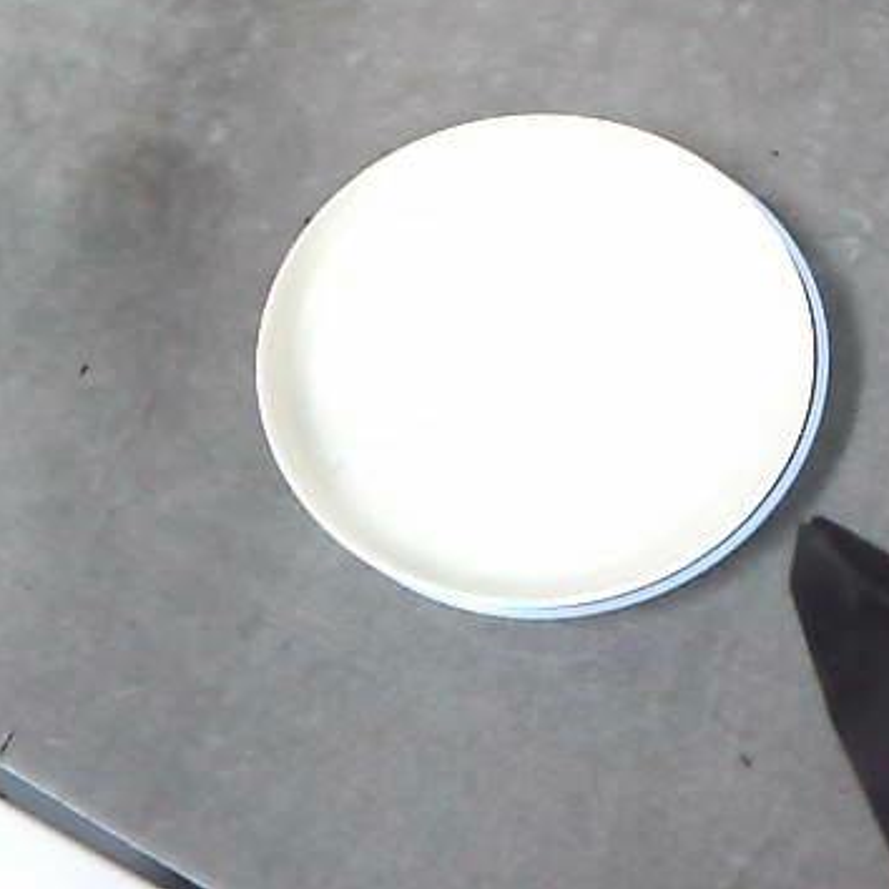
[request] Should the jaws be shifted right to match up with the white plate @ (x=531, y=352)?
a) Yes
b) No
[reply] a
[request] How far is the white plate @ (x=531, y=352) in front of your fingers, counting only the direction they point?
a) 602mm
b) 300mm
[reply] b
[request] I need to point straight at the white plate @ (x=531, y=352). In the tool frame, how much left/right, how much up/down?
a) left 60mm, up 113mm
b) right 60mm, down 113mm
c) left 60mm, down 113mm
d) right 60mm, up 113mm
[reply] b
